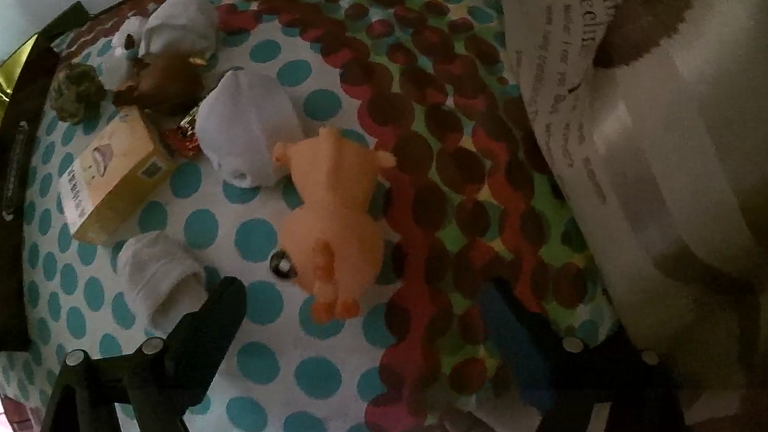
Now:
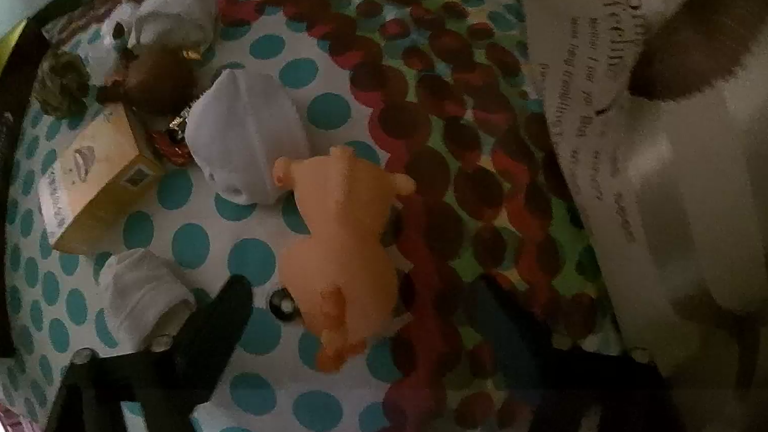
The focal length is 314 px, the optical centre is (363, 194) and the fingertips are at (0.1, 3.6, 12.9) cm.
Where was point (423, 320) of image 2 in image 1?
[413, 286]
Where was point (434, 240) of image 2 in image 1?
[420, 213]
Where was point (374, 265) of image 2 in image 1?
[361, 230]
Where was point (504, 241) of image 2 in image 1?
[487, 213]
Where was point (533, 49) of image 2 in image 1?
[509, 38]
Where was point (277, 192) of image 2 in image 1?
[277, 175]
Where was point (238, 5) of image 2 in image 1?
[237, 15]
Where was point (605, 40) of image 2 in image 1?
[578, 24]
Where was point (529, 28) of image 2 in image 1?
[506, 19]
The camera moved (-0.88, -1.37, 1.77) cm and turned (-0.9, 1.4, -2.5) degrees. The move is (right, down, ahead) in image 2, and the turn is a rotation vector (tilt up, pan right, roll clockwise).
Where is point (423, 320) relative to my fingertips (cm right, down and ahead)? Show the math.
In image 1: (413, 286)
Lens distortion: too large to triangulate
Depth ≈ 14.1 cm
Right of the camera ≈ 2.9 cm
Down from the camera ≈ 6.1 cm
From the fingertips = (right, down, depth) − fingertips = (2.9, 6.1, 14.1) − (0.1, 3.6, 12.9) = (2.8, 2.5, 1.2) cm
Between the fingers? no
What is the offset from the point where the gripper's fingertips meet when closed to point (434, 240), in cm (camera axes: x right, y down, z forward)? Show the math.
In image 1: (420, 213)
Lens distortion: small
Without the rotation = (420, 213) rotated by (0.9, -1.4, 2.5) degrees = (411, 210)
Parallax in y = 210 − 240 = -30 px
Pixels from centre = 210 − 194 = 16 px
Depth = (focal length × move down − pixels from centre × move ahead) / parallax = (314 × (-1.37) − 16 × 1.77) / (-30) = (-430.18 − 28.32) / (-30) = -458.5 / (-30) = 15.3 cm
Right of the camera ≈ 3.6 cm
Down from the camera ≈ 2.3 cm
From the fingertips = (right, down, depth) − fingertips = (3.6, 2.3, 15.3) − (0.1, 3.6, 12.9) = (3.5, -1.3, 2.4) cm
Between the fingers? no
